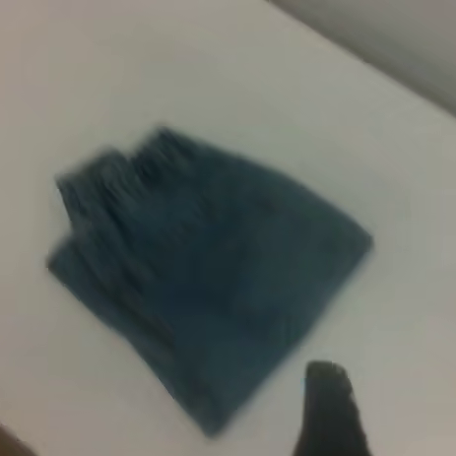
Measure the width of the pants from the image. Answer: 11.5 inches.
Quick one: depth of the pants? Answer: 24.4 inches.
